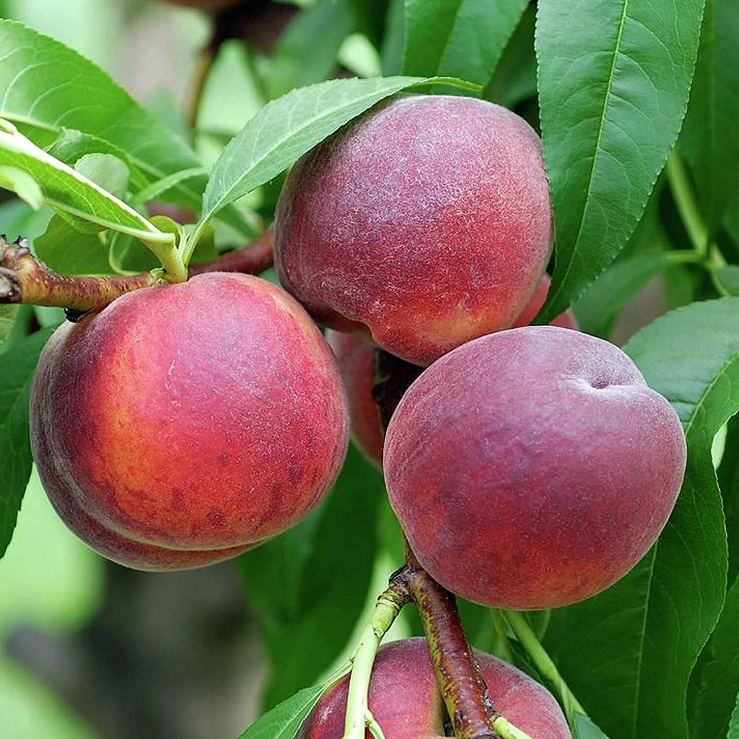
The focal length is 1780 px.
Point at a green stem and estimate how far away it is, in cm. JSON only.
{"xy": [542, 660], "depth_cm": 42.9}
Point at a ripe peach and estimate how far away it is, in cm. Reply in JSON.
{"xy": [188, 421], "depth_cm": 38.5}
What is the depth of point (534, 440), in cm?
37.4
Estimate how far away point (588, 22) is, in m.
0.437
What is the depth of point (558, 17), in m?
0.437
